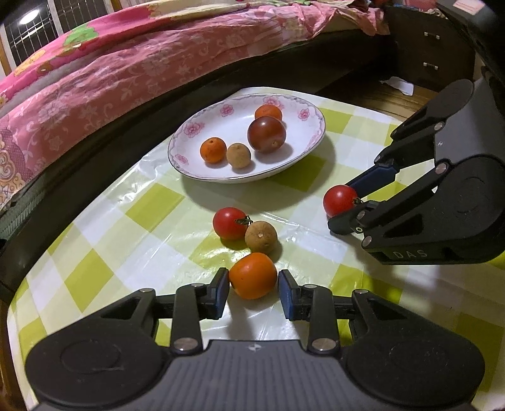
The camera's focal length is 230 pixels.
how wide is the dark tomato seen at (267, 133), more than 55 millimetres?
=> no
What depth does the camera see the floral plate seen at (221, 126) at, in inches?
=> 11.9 inches from the camera.
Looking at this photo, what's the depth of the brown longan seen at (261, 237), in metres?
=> I'd say 0.171 metres.
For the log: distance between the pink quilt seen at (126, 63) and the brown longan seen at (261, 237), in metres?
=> About 0.302 metres apart.
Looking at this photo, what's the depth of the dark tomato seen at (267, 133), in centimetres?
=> Its depth is about 23.0 centimetres.
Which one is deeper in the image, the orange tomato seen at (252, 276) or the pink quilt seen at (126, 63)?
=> The pink quilt is the farther one.
